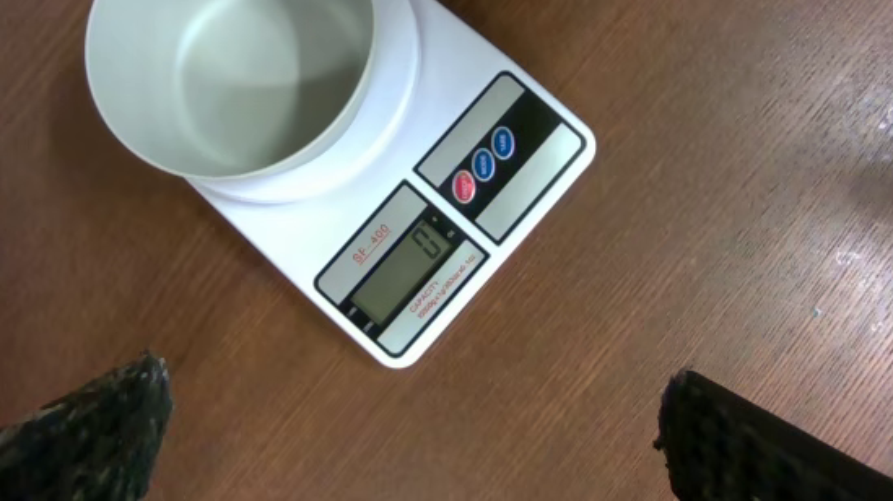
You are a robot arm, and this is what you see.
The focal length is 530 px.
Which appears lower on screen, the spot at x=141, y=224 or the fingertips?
In the picture, the fingertips appear lower than the spot at x=141, y=224.
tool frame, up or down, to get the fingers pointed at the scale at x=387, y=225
You'd move down.
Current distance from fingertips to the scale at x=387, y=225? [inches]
Around 6.4 inches, I'd say.
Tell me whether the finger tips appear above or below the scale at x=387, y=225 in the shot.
In the shot, the finger tips are below the scale at x=387, y=225.
